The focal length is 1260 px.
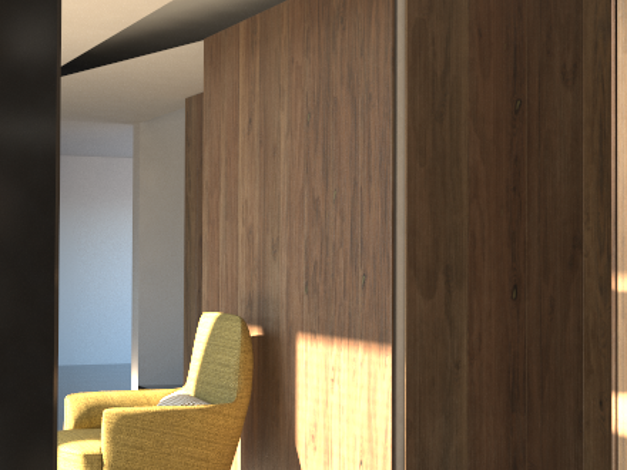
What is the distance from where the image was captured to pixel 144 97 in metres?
10.3

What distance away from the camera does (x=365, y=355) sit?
555cm

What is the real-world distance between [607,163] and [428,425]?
4.85 feet

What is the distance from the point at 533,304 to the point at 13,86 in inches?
149

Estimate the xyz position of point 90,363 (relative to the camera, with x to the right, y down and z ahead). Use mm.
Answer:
(-2883, 1665, 16257)

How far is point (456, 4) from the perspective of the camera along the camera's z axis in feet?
18.0

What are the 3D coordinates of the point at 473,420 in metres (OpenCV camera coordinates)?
(0.69, 0.80, 5.48)

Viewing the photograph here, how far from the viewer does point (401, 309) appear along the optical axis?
5.36 meters

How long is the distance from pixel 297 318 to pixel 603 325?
146cm

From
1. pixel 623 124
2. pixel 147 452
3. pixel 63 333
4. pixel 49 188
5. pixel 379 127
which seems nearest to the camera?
pixel 49 188

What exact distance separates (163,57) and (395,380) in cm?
362

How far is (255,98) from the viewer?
22.1ft

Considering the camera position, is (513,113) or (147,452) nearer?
(513,113)

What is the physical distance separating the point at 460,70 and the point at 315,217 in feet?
3.44

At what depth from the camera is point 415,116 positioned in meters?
5.39

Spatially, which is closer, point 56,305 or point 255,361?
point 56,305

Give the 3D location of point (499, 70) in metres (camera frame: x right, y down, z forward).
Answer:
(0.81, -0.72, 5.56)

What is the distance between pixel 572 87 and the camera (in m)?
5.72

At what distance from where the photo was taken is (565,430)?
5.68m

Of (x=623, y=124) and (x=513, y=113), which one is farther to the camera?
(x=513, y=113)

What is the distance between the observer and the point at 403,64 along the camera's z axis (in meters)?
5.39

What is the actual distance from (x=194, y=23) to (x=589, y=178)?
3.82 meters

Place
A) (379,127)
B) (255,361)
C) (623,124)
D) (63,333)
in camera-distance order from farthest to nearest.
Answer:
(63,333) → (255,361) → (379,127) → (623,124)
